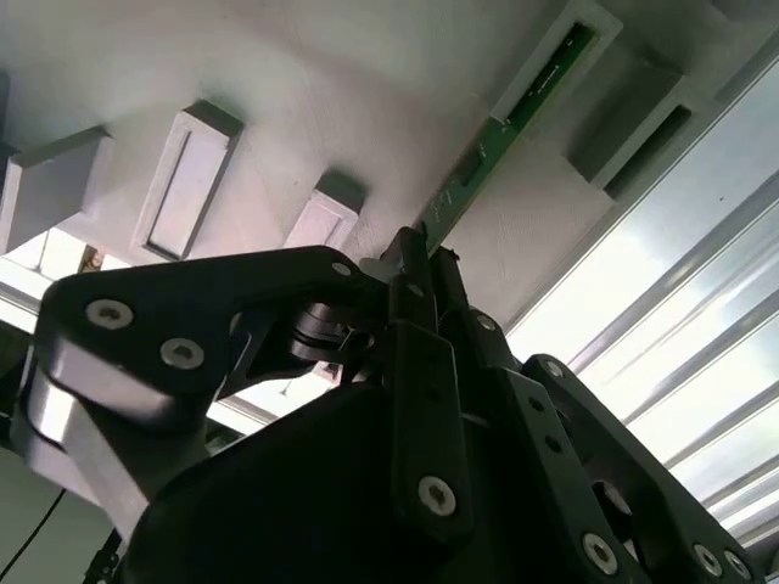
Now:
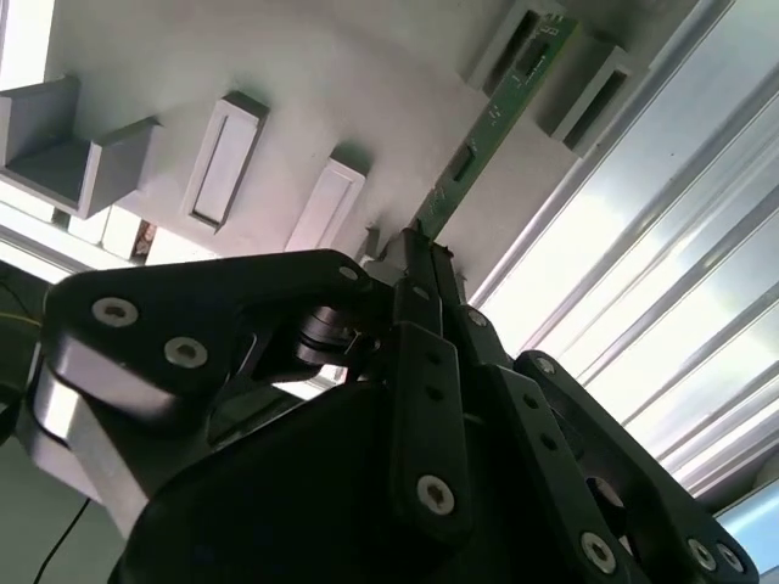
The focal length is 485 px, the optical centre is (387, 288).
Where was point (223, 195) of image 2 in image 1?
[185, 225]
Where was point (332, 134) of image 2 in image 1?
[319, 159]
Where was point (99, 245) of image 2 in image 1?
[36, 269]
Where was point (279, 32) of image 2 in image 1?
[257, 32]
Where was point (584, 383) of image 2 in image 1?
hidden
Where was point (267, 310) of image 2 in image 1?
on the gripper
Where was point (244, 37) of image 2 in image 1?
[213, 36]
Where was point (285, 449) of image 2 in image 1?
on the gripper
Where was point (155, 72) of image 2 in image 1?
[102, 73]
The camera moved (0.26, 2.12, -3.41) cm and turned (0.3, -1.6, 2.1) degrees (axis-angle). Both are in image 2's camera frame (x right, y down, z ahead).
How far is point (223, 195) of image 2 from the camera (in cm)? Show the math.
Same point in image 1: (185, 225)
Lens distortion: small
Corrected for the turn = (185, 225) rotated by (-0.3, 1.6, -2.1) degrees = (199, 235)
Shift in y = 235 - 195 = 40 px
Pixels from centre = 235 - 288 = -53 px
Depth = (focal length * move down - pixels from centre * move ahead) / shift = (485 * 2.12 - (-53) * (-3.41)) / 40 = (1028.2 - 180.73) / 40 = 847.47 / 40 = 21.2 cm
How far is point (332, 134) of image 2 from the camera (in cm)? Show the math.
Same point in image 1: (319, 159)
Lens distortion: small
Corrected for the turn = (319, 159) rotated by (-0.3, 1.6, -2.1) degrees = (328, 164)
Shift in y = 164 - 134 = 30 px
Pixels from centre = 164 - 288 = -124 px
Depth = (focal length * move down - pixels from centre * move ahead) / shift = (485 * 2.12 - (-124) * (-3.41)) / 30 = (1028.2 - 422.84) / 30 = 605.36 / 30 = 20.2 cm
